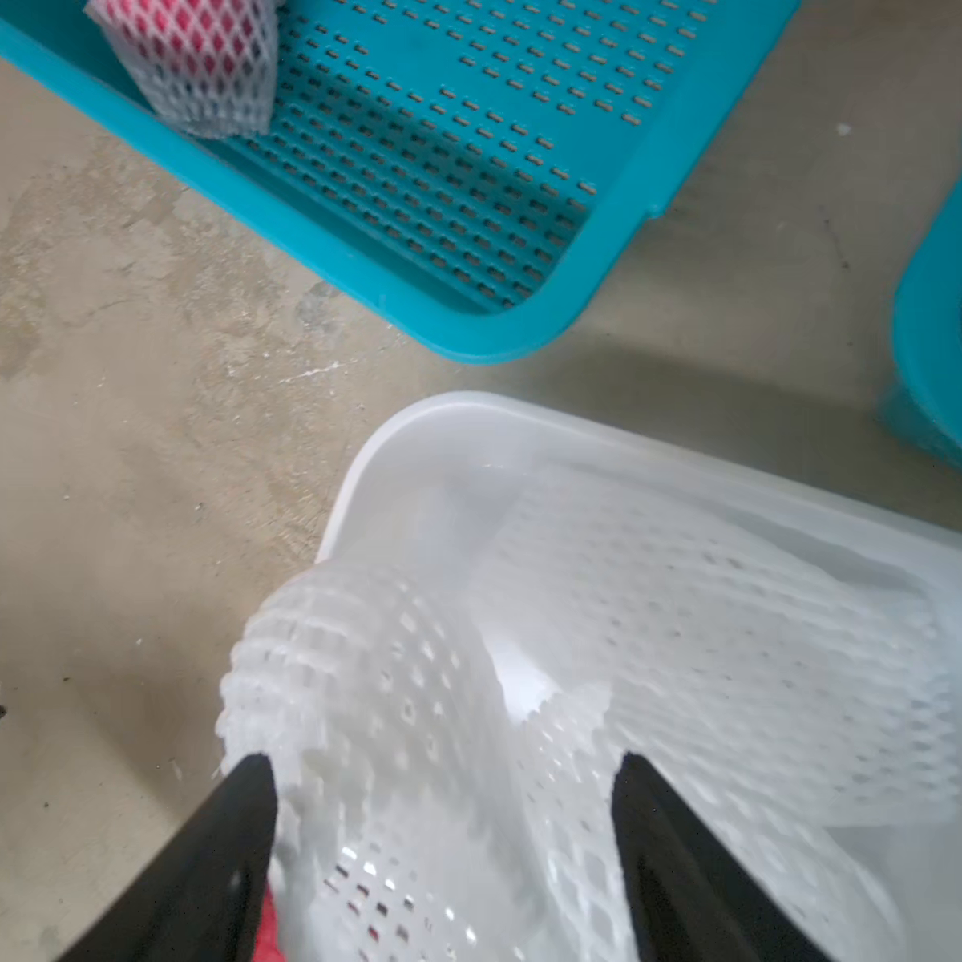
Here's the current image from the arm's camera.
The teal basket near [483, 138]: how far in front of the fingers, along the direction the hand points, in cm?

25.5 cm.

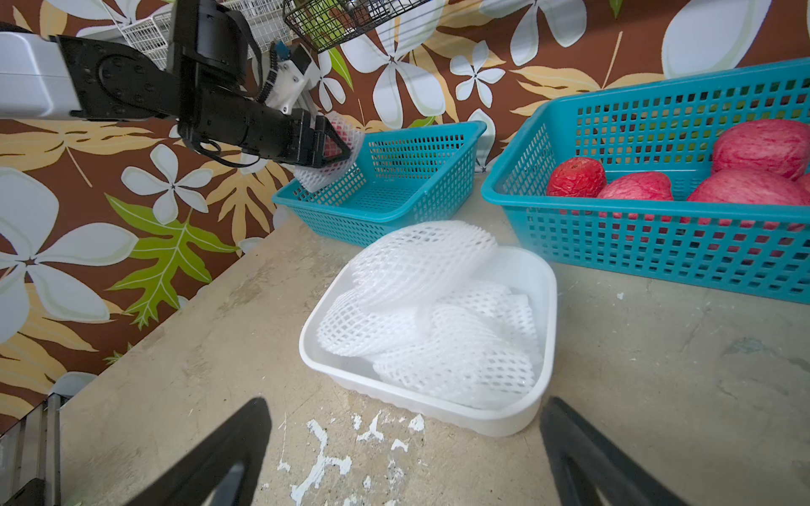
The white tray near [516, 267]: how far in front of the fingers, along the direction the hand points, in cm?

19.3 cm.

